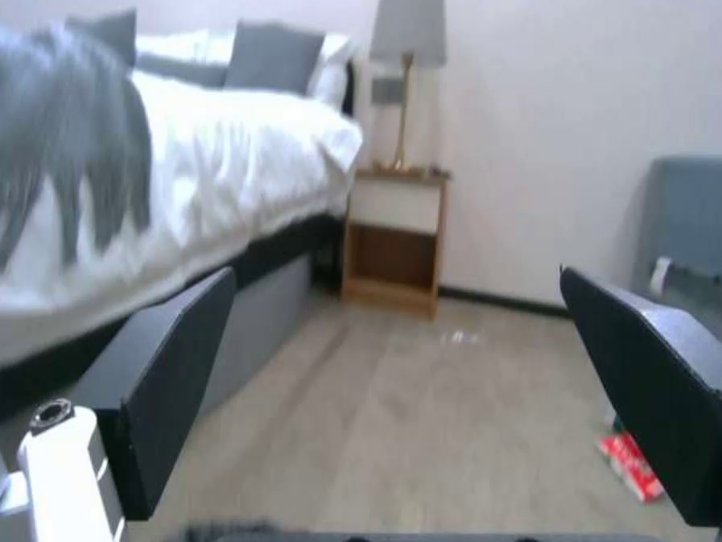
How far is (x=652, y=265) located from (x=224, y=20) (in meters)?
2.099

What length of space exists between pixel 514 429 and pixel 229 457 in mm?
683

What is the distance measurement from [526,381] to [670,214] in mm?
832

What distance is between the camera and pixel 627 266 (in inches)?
67.22

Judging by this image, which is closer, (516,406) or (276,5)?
(516,406)

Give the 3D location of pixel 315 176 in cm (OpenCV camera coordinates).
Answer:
(-15.1, -23.3, 130.5)

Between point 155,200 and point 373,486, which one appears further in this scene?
point 373,486

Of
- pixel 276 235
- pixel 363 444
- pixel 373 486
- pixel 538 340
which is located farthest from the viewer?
pixel 538 340

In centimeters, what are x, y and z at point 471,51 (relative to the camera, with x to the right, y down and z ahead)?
(49.3, -73.7, 175.9)

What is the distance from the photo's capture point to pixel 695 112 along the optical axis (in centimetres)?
156.2

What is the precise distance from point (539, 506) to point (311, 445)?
1.550 feet

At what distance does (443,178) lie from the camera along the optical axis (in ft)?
5.196

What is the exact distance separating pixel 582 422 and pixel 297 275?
94.4 centimetres

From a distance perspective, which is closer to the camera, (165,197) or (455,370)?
(165,197)

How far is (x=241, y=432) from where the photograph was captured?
878 millimetres

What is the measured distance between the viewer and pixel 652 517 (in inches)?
30.39

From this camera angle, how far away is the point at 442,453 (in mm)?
886

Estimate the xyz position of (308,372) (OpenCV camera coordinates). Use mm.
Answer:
(-152, 221, 1149)

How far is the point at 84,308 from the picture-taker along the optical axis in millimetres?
537

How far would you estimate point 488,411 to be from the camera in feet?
3.470

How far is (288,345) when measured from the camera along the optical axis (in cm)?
130.1

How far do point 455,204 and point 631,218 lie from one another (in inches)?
29.25

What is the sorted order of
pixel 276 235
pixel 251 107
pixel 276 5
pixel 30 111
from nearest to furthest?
pixel 30 111 < pixel 251 107 < pixel 276 235 < pixel 276 5
